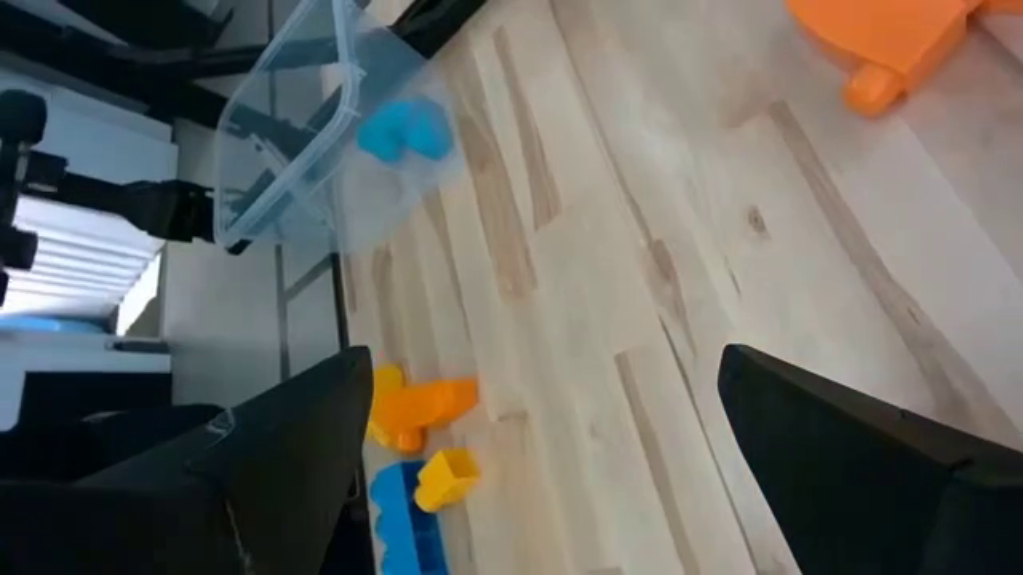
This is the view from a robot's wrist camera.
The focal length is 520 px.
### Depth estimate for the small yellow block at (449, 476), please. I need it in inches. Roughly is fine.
around 17 in

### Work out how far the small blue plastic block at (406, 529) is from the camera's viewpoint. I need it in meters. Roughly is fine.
around 0.45 m

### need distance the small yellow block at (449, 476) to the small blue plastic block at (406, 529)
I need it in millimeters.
around 70 mm

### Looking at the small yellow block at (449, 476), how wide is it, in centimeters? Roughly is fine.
around 6 cm

